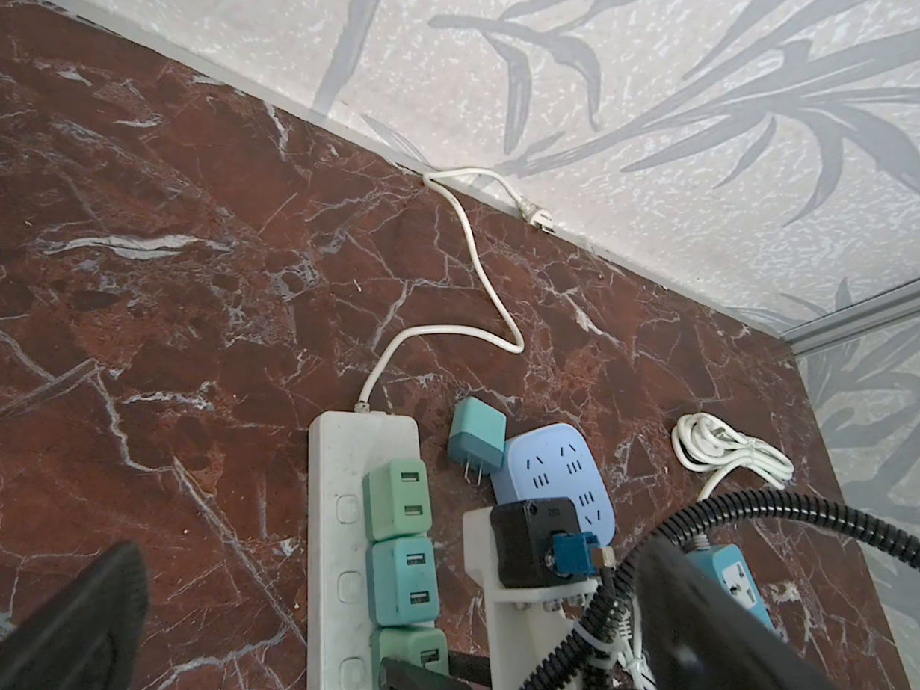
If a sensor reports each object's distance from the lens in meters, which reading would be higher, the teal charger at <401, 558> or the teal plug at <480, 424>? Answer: The teal plug.
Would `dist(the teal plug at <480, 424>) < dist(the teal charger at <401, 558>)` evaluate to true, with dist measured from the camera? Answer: No.
